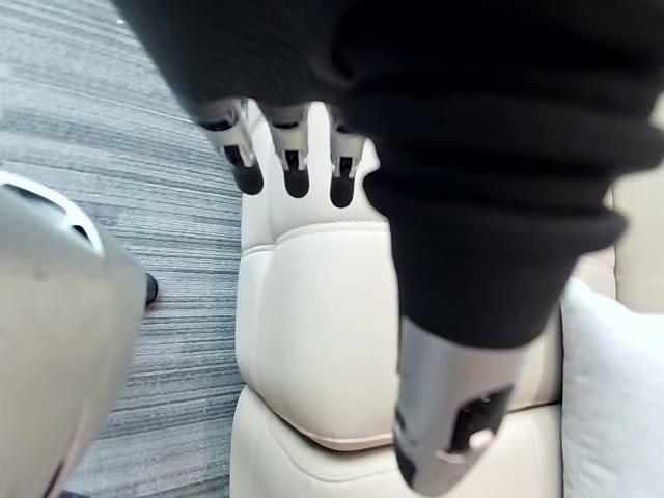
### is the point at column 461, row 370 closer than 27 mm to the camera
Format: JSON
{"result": false}

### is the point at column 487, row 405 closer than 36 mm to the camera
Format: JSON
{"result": false}

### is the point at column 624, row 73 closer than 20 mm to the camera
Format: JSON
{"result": false}

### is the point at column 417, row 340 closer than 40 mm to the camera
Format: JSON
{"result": false}

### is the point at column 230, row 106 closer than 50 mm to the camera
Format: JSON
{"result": false}

